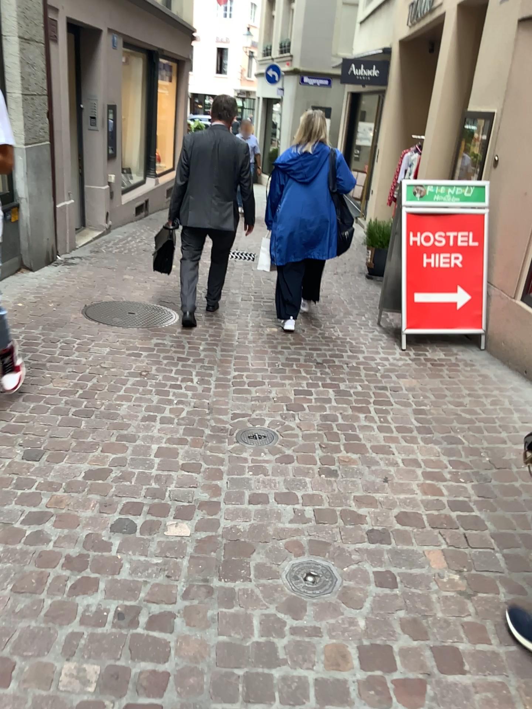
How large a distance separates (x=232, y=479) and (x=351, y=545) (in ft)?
2.01

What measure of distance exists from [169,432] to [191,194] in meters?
2.05

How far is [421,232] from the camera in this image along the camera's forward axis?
13.8 ft

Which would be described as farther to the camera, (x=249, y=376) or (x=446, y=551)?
(x=249, y=376)

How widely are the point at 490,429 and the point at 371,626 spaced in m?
1.55

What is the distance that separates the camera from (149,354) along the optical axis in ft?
12.5

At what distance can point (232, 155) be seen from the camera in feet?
13.8

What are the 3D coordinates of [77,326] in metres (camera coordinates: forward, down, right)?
(4.16, -0.14, -1.32)

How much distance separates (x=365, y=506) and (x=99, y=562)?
1035mm

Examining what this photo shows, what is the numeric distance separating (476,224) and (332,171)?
3.65ft

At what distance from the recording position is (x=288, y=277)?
15.3 feet

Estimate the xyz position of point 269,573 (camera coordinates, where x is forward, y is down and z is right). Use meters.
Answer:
(1.98, 0.76, 0.01)

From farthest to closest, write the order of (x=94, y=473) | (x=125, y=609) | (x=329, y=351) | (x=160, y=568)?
1. (x=329, y=351)
2. (x=94, y=473)
3. (x=160, y=568)
4. (x=125, y=609)

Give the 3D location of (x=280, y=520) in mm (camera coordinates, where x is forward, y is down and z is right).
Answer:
(2254, 666, 57)

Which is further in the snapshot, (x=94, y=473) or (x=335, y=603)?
(x=94, y=473)

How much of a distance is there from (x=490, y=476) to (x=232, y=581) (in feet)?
4.29

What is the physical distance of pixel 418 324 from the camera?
14.0 ft

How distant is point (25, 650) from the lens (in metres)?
1.59

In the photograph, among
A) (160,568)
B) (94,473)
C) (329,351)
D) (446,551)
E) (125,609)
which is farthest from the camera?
(329,351)

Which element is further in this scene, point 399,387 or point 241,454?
point 399,387

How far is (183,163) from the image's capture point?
4203 millimetres

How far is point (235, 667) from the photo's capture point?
5.27ft

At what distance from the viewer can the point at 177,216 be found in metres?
4.33
